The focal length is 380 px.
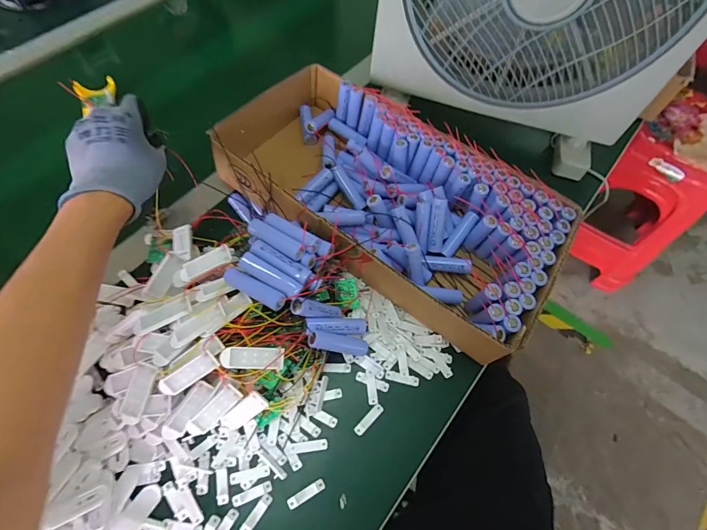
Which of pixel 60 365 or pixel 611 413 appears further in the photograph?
pixel 611 413

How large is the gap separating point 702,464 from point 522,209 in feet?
3.537

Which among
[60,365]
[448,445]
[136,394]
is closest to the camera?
[60,365]

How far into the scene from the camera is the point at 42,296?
0.858 ft

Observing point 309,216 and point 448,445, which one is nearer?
point 309,216

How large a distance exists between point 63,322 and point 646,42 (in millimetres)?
608

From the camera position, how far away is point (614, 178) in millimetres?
1015

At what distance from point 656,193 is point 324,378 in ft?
3.206

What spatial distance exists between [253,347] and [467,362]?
23.7 centimetres

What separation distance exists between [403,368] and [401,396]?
3.0cm

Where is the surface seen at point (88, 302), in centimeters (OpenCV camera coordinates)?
(-20.6, 2.9, 29.7)

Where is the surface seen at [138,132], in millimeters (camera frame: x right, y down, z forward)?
(-210, -129, 373)

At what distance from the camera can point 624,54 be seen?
1.410ft

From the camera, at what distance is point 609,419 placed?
1.079m

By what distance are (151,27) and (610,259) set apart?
1336 mm

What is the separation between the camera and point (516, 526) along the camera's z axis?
0.549 m

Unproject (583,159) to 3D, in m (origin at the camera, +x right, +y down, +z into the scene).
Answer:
(0.331, -0.151, 0.549)

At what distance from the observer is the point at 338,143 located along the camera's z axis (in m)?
0.553

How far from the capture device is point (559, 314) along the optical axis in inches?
49.13

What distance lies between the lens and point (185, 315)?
37.6 cm

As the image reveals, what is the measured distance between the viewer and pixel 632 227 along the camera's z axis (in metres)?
1.394

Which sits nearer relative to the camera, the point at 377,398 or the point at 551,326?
the point at 377,398

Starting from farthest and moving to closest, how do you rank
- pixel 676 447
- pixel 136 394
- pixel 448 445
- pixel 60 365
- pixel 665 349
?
pixel 665 349 > pixel 676 447 > pixel 448 445 > pixel 136 394 > pixel 60 365
